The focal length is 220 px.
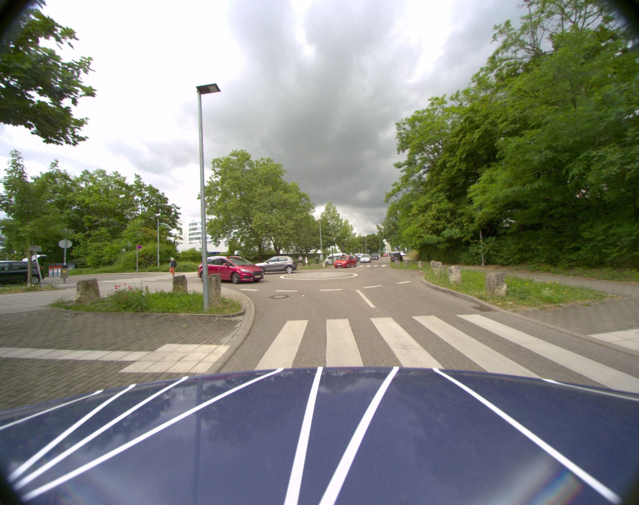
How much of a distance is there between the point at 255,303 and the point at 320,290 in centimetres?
342

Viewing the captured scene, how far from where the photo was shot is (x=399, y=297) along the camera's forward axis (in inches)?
307

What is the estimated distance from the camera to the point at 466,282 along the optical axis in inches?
318

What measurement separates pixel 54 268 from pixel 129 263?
16.7m

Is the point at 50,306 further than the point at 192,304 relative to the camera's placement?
Yes

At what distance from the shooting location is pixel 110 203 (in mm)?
40019

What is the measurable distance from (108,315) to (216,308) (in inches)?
106

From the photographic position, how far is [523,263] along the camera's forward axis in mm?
12529

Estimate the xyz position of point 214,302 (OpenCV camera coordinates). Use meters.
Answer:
(-2.95, 1.32, 6.21)

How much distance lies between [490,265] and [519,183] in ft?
20.6

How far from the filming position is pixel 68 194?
35913 mm

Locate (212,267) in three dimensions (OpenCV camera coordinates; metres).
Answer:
(-6.72, 0.76, 13.93)

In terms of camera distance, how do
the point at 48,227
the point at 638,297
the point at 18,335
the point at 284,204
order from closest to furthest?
the point at 18,335, the point at 638,297, the point at 48,227, the point at 284,204

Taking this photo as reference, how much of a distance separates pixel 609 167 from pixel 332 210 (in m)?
29.2

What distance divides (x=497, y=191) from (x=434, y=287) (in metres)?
6.01

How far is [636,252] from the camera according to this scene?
6932mm

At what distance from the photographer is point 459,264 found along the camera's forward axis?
714 inches

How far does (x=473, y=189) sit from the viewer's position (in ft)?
44.3

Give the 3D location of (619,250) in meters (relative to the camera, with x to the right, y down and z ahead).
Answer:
(10.44, -0.17, 7.83)

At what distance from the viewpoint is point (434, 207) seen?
58.8 feet

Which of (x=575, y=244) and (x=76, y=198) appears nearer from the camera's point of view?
(x=575, y=244)

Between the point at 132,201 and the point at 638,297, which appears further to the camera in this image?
the point at 132,201

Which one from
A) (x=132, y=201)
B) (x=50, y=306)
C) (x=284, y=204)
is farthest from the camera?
(x=132, y=201)
